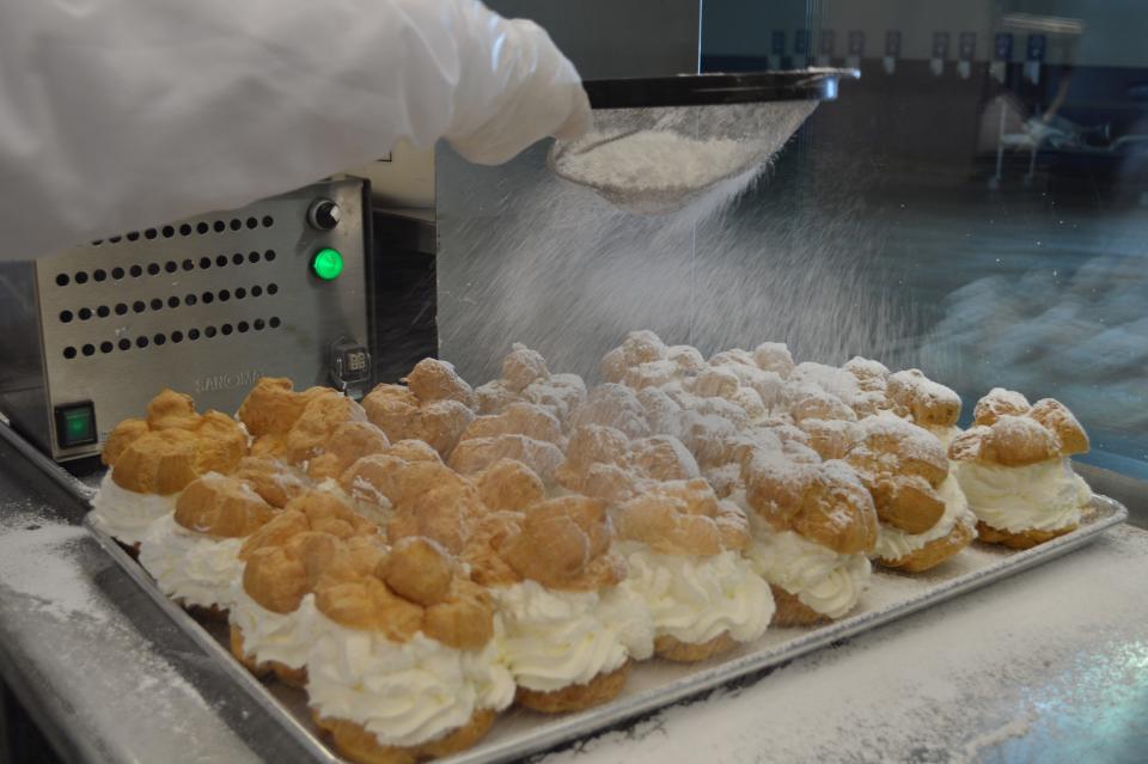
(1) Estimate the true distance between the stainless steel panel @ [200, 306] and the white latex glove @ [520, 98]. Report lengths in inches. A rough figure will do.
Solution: 14
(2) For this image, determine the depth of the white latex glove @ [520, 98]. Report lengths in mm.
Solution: 924
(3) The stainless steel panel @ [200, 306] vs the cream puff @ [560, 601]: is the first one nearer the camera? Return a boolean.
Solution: False
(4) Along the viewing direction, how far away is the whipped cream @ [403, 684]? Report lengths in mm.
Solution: 834
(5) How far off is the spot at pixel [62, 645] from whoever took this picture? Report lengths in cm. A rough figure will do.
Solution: 94
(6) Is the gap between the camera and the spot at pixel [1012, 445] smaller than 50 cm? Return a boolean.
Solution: False
